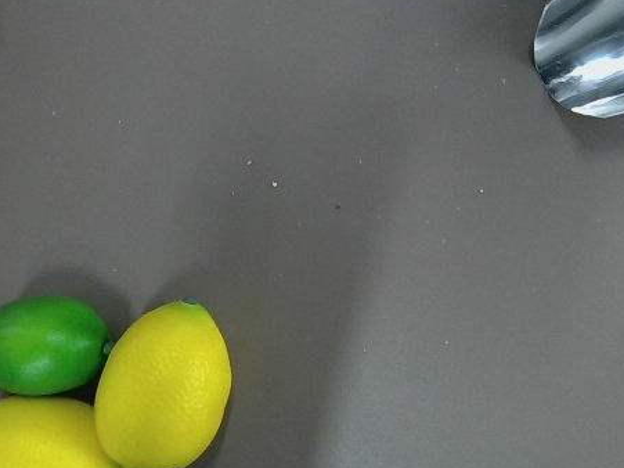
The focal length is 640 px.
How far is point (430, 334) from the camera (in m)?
0.361
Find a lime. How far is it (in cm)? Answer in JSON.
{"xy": [42, 344], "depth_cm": 33.4}
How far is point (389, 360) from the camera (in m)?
0.362
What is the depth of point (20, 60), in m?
0.388
